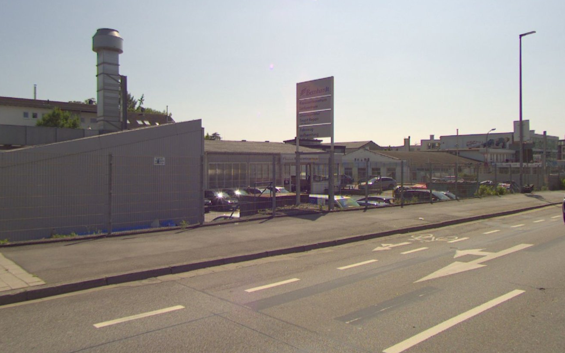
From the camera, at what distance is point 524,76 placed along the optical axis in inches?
1055

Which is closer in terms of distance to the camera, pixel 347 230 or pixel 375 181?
pixel 347 230

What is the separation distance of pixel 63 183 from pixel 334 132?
8.98 metres

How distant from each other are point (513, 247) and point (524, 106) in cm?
2090

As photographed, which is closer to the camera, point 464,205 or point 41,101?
point 464,205

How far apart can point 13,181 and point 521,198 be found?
22452 millimetres

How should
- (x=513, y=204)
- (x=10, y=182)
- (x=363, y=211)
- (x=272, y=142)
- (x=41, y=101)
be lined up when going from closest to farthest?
(x=10, y=182), (x=363, y=211), (x=513, y=204), (x=272, y=142), (x=41, y=101)

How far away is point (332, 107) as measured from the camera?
1492 cm

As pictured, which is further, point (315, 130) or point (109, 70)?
point (109, 70)

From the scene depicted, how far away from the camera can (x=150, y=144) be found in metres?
14.7

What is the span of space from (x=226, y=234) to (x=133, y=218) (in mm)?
6400

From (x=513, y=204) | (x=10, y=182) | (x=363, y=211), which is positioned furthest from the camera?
(x=513, y=204)

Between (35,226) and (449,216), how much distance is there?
12608 mm

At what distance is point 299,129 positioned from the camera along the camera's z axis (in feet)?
52.7

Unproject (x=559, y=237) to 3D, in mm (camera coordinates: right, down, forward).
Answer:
(6253, 1315, 10466)

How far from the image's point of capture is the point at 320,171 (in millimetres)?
13655

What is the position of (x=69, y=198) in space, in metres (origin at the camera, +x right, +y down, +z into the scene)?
(-6.61, 0.66, 12.80)

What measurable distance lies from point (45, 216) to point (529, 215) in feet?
53.4

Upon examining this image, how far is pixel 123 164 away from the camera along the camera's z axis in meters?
14.0

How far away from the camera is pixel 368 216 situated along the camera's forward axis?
12910 millimetres

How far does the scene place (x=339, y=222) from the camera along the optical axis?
11.7 metres

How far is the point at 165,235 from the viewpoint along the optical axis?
29.3 feet

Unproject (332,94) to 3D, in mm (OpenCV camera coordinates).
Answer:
(1674, -2719, 14954)
